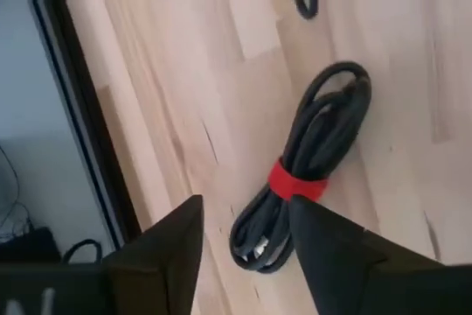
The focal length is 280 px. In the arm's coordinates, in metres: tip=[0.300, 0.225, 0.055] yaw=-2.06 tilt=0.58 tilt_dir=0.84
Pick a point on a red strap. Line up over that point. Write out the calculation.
Red strap: at (288, 186)
Going straight down, the gripper lands at: (285, 184)
Error right in the picture: about 0.000 m
Error up in the picture: about -0.001 m
Picture right, in the arm's axes = (cos(yaw), sin(yaw)) = (cos(-2.06), sin(-2.06)) = (-0.470, -0.883)
Picture up, in the arm's axes = (-sin(yaw), cos(yaw)) = (0.883, -0.470)
Move = error right * picture right + error up * picture up = 0.000 * (-0.470, -0.883) + (-0.001) * (0.883, -0.470) = (-0.001, 0.000) m
New position = tip + move = (0.300, 0.225) + (-0.001, 0.000) = (0.299, 0.225) m
Distance to move = sqrt((-0.001)^2 + 0.000^2) = 0.001 m
Lined up before the move (within 0.02 m)? 0.001 < 0.02, so yes
